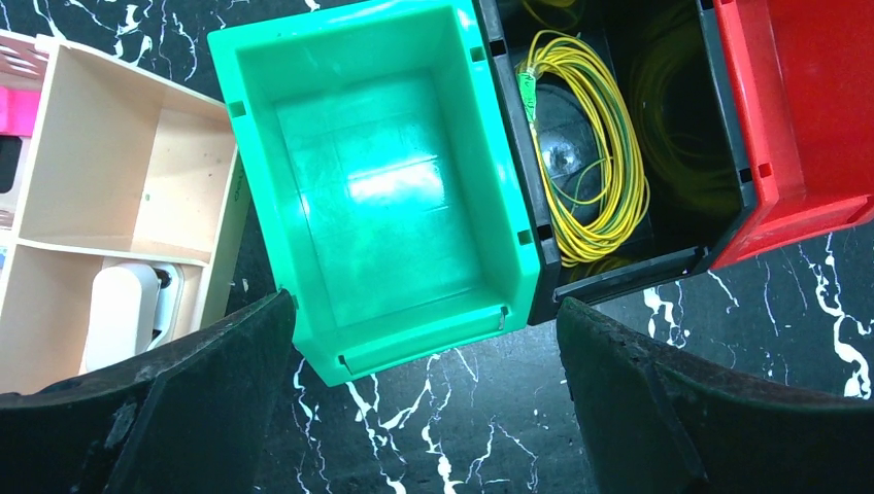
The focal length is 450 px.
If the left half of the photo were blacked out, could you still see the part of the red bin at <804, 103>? yes
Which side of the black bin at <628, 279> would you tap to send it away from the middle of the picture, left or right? left
